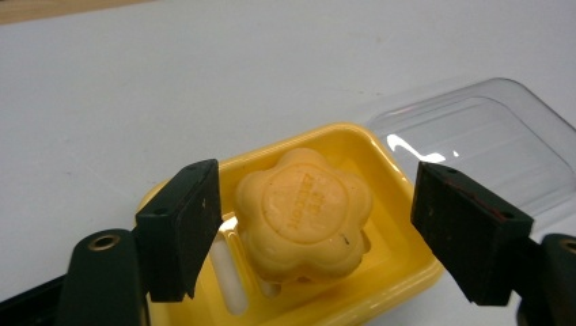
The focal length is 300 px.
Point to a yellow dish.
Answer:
(400,268)

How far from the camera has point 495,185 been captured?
283mm

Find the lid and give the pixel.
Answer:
(469, 136)

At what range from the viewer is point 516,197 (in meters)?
0.274

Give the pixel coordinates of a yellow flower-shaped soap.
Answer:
(304, 209)
